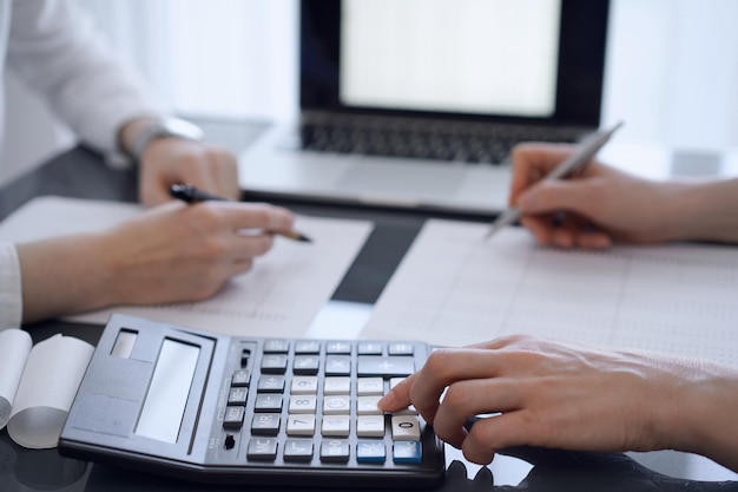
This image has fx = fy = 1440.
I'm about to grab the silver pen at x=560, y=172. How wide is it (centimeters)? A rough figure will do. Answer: 1 centimeter
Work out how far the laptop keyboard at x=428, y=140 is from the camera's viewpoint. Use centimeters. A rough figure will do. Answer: 123 centimeters
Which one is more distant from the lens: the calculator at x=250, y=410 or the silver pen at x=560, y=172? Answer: the silver pen
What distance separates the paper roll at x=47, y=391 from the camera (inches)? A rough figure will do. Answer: 33 inches
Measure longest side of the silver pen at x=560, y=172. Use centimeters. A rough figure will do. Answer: 13 centimeters
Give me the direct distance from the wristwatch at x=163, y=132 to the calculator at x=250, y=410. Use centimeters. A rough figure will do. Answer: 40 centimeters
